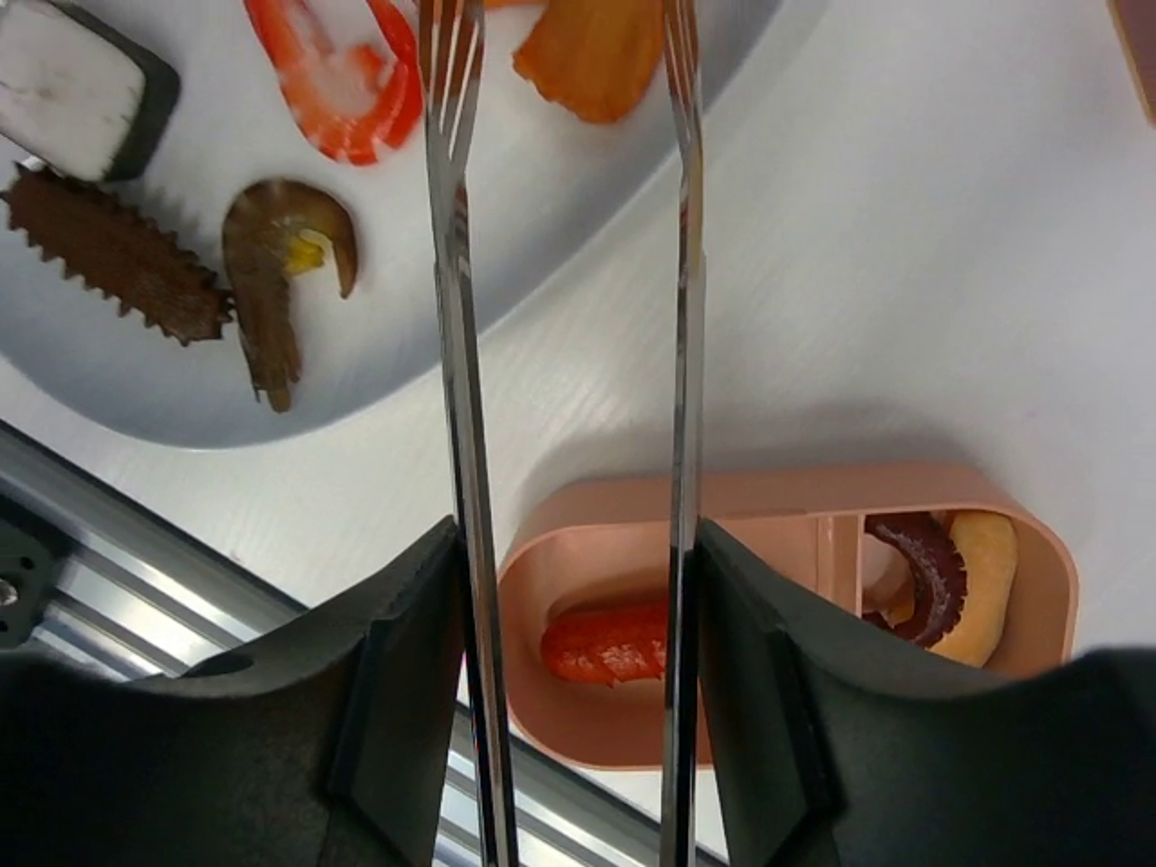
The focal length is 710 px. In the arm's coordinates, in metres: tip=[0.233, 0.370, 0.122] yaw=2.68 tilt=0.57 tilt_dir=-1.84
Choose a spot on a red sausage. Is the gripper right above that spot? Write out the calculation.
Red sausage: pixel (611, 645)
Going straight down, the gripper lands at: (617, 402)
Offset right in the image ≈ 0.000 m
Offset up in the image ≈ -0.081 m
Image right, in the arm's axes = (cos(yaw), sin(yaw)) = (cos(2.68), sin(2.68)) = (-0.895, 0.445)
Image up, in the arm's axes = (-sin(yaw), cos(yaw)) = (-0.445, -0.895)
Move = offset right × image right + offset up × image up = 0.000 × (-0.895, 0.445) + (-0.081) × (-0.445, -0.895) = (0.036, 0.072) m
New position = tip + move = (0.233, 0.370) + (0.036, 0.072) = (0.269, 0.442) m
Length of the move = √(0.036² + 0.072²) = 0.080 m
Lined up (within 0.02 m)? 0.080 ≥ 0.02, so no
